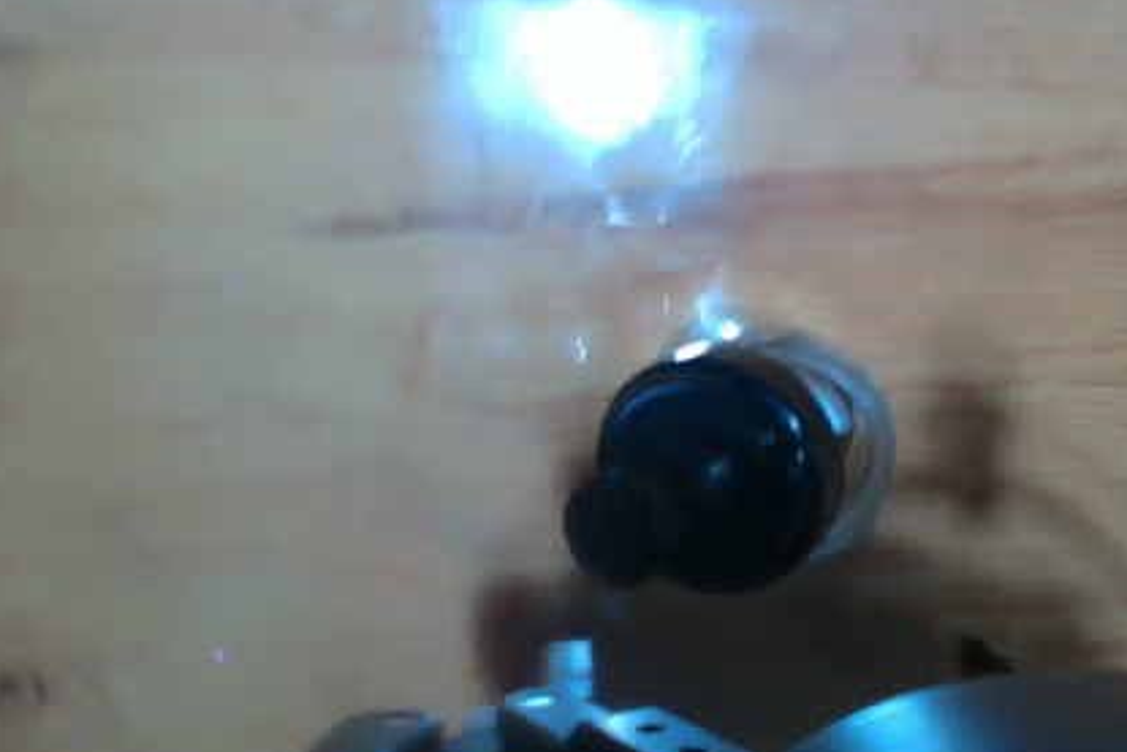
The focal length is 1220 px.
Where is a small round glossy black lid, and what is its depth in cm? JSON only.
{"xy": [696, 509], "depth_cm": 29.5}
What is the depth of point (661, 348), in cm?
42.2
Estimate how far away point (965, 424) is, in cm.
42.3
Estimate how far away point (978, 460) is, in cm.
42.5
